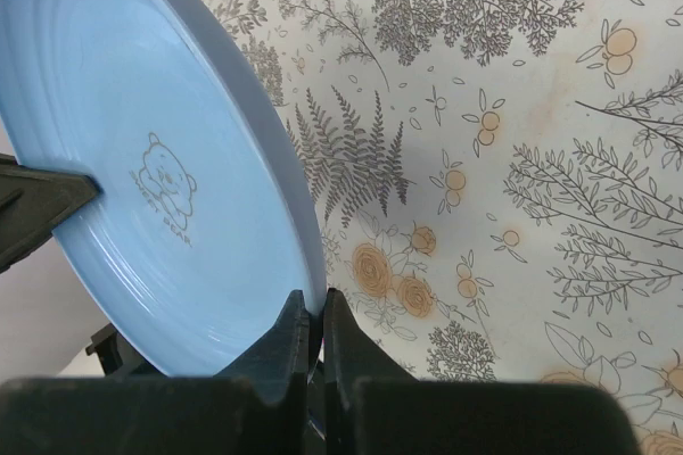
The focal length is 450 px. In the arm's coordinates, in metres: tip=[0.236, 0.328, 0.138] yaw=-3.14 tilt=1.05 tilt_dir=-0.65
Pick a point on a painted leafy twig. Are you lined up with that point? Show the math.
Painted leafy twig: pixel (472, 3)
Going straight down, the gripper lands at: (523, 236)
Error right in the picture ≈ -0.039 m
Error up in the picture ≈ 0.107 m
Picture right, in the arm's axes = (cos(yaw), sin(yaw)) = (cos(-3.14), sin(-3.14)) = (-1.000, -0.002)
Picture up, in the arm's axes = (-sin(yaw), cos(yaw)) = (0.002, -1.000)
Move = error right × picture right + error up × picture up = -0.039 × (-1.000, -0.002) + 0.107 × (0.002, -1.000) = (0.039, -0.107) m
Target = tip + move = (0.236, 0.328) + (0.039, -0.107) = (0.275, 0.221) m
Length of the move = √(0.039² + (-0.107)²) = 0.114 m
Lined up (within 0.02 m)? 0.114 ≥ 0.02, so no
